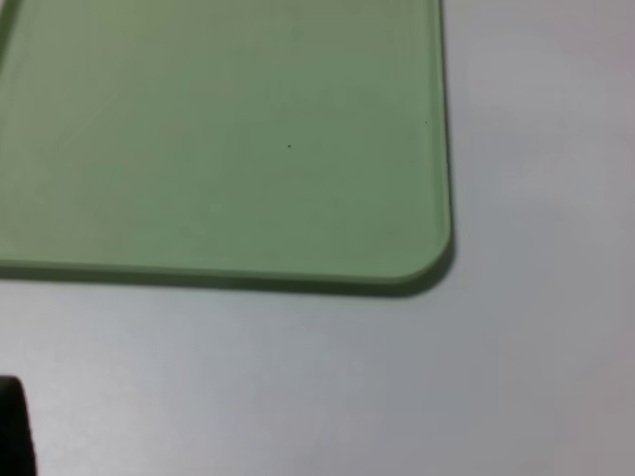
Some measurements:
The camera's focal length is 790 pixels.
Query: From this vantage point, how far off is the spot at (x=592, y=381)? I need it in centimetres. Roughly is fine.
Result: 38 centimetres
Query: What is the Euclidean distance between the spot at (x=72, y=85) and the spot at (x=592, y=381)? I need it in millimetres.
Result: 323 millimetres
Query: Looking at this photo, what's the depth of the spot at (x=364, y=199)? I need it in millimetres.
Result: 425 millimetres
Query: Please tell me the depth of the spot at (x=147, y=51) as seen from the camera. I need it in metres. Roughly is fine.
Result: 0.48 metres
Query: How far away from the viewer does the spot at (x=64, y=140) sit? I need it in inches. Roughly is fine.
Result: 17 inches
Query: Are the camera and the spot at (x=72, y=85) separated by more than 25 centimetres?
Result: Yes
